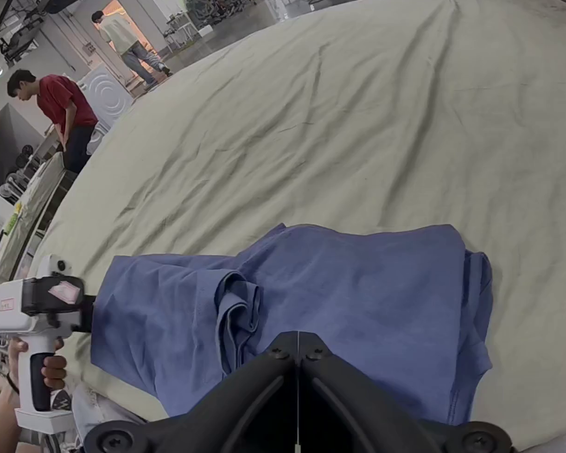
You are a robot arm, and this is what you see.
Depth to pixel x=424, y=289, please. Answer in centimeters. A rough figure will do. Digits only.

15

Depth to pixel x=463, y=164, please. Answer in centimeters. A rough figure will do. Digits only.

21

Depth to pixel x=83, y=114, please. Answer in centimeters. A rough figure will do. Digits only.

153

